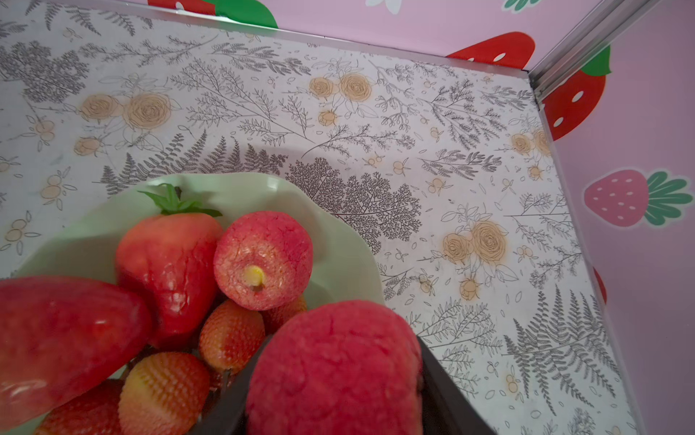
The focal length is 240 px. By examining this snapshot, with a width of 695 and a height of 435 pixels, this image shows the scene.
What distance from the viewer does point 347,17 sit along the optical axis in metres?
0.311

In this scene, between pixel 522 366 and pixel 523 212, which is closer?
pixel 522 366

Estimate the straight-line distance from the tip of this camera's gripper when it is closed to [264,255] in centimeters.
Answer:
6.0

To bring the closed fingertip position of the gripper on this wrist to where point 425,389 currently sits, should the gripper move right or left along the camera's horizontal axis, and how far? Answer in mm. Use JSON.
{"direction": "right", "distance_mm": 25}

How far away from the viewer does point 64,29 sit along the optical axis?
0.247 m

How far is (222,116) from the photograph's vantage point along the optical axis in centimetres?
24.8

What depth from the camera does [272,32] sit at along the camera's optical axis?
0.969 ft

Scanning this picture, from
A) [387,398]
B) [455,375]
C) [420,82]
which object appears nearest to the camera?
[387,398]

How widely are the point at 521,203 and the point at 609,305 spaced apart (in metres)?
0.176

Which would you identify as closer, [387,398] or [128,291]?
[387,398]

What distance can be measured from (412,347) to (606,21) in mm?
461

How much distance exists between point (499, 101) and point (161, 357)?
422 millimetres

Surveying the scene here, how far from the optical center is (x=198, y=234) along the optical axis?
0.460 ft

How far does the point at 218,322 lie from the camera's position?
0.132 m

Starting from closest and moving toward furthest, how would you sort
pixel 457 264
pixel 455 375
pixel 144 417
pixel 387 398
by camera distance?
pixel 387 398
pixel 144 417
pixel 455 375
pixel 457 264

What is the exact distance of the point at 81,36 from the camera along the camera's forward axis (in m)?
0.248

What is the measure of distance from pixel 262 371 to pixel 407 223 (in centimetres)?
20.5

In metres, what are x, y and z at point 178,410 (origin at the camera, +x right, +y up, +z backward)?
(-0.078, -0.089, -0.115)

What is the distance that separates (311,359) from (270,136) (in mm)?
227

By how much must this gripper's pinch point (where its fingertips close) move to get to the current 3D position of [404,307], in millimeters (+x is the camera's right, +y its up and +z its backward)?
(57, -33, -128)

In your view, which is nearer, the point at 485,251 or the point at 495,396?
the point at 495,396

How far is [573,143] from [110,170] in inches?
22.06

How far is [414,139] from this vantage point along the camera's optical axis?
0.930 ft

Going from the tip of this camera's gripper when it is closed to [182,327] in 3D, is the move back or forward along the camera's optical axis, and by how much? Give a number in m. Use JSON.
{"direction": "forward", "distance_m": 0.039}

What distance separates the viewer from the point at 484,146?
11.79 inches

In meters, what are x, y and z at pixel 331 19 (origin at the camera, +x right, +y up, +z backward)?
(-0.015, 0.229, -0.311)

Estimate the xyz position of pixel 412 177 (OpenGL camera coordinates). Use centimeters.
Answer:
(7.5, 3.4, -26.7)
